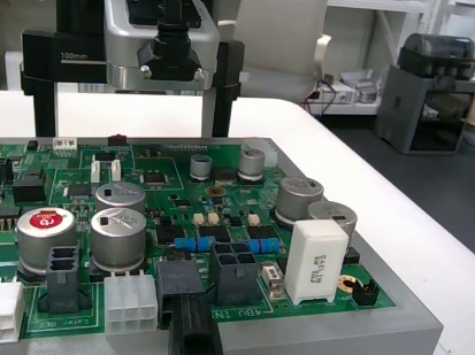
Which direction should the white relay block at 315,259 be nudged, right or left, to bring it sideways toward the black header in the picture?
[A] left
[B] right
A
Sweeping your eyes across this photo in one direction, from which side, left or right, should you start so that the black header is seen before the white relay block at 315,259?
[A] left
[B] right
A
